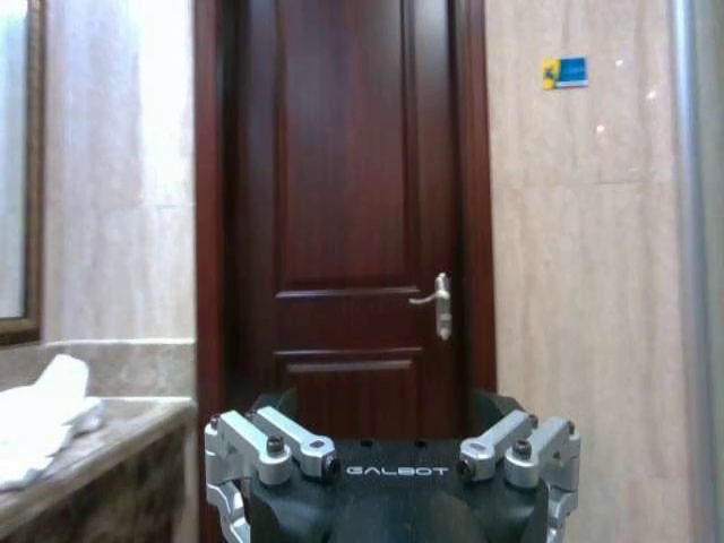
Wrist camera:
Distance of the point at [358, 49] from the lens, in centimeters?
Roughly 109.7 centimeters from the viewpoint.
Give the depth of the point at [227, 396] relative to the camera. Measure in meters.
Around 0.992 meters.
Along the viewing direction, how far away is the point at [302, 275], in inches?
Somewhere near 42.3 inches.
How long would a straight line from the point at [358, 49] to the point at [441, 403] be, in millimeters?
I get 818 millimeters.
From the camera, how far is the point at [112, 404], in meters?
Roughly 0.922 meters.
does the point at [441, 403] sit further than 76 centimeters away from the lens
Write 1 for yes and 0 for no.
1
